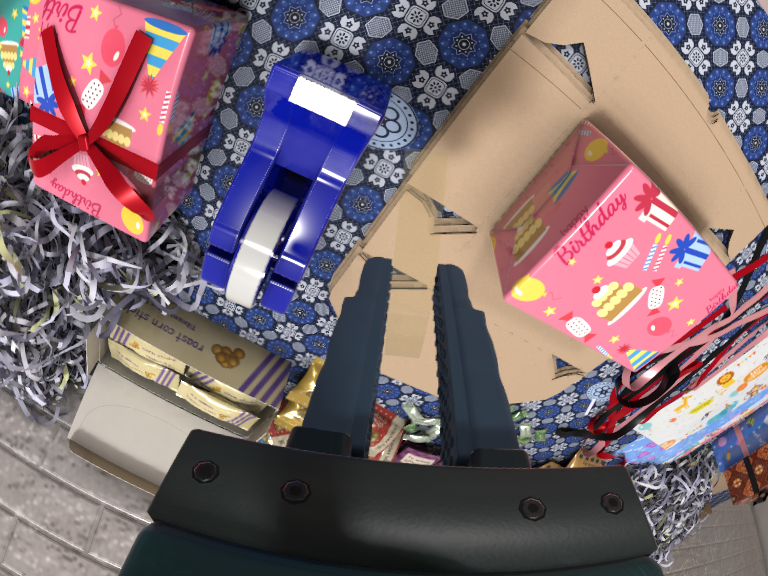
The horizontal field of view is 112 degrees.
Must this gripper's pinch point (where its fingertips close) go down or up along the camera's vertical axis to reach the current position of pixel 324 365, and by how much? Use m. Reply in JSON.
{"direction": "down", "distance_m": 0.024}

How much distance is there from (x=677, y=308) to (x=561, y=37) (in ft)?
0.672

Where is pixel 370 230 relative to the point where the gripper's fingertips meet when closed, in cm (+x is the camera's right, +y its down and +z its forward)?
(-2.3, -4.3, 15.0)

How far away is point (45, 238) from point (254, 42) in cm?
23.3

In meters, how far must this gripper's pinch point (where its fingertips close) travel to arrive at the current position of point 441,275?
0.018

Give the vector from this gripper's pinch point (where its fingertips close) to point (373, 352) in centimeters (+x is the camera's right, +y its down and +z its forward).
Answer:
(-1.5, 2.1, -6.3)

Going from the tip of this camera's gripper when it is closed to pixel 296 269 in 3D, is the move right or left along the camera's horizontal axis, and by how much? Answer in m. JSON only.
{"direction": "left", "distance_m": 0.067}

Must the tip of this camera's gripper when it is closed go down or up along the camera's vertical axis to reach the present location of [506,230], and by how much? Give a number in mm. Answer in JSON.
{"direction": "up", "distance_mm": 38}

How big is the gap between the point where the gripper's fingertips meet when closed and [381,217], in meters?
0.149

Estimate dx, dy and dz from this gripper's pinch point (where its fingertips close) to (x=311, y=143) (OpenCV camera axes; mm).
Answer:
(-56, -83, 57)

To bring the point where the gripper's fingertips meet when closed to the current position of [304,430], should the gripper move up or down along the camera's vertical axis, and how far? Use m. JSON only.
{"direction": "down", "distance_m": 0.032}

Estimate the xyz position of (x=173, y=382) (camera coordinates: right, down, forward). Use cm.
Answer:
(-25.5, 11.4, 42.1)

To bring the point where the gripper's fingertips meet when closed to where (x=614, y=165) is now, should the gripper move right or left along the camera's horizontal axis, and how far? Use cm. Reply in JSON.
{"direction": "right", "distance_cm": 11.5}

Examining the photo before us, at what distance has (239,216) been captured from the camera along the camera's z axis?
22.7cm

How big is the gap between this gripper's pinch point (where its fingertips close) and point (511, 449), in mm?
102

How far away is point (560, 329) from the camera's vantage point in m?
0.256

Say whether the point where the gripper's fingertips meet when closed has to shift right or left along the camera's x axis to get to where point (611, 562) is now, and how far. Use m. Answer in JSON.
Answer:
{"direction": "right", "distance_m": 0.022}

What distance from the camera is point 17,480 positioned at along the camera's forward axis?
0.298 meters

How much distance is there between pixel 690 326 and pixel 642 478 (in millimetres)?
568

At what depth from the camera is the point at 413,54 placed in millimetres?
225
